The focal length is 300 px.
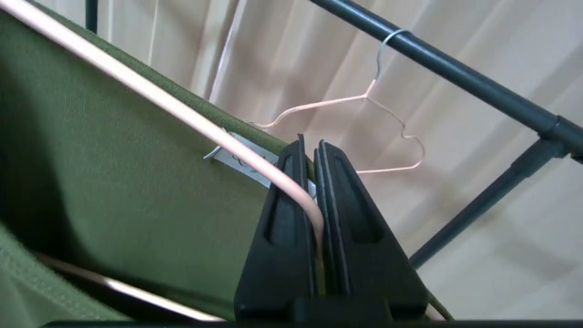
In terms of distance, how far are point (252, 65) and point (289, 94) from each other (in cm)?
10.8

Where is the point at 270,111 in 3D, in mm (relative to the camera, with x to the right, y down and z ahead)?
(-52, -134, 727)

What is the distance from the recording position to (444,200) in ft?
2.120

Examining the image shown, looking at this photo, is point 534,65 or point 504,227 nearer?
point 534,65

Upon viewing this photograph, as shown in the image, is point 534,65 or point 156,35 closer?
point 534,65

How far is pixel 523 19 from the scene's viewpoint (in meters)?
0.446

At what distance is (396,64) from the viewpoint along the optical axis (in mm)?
552

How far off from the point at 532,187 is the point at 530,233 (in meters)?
0.111

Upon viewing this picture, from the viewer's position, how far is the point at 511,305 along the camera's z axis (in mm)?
694

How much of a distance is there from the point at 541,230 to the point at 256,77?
0.682 meters

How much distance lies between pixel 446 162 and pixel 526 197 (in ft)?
0.521

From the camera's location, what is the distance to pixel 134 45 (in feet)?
2.607

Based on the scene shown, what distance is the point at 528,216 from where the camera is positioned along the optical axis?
0.586 metres

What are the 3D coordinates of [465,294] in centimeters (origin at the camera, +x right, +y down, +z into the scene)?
(43.6, 32.1, 73.6)

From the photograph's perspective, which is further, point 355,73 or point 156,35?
point 156,35

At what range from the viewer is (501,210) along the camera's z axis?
0.603 m

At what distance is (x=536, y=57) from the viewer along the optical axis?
0.462 m

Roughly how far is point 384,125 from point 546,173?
0.300 meters

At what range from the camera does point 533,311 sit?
0.676 meters

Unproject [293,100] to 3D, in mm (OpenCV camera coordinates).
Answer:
(6, -152, 685)

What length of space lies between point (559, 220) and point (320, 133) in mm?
503
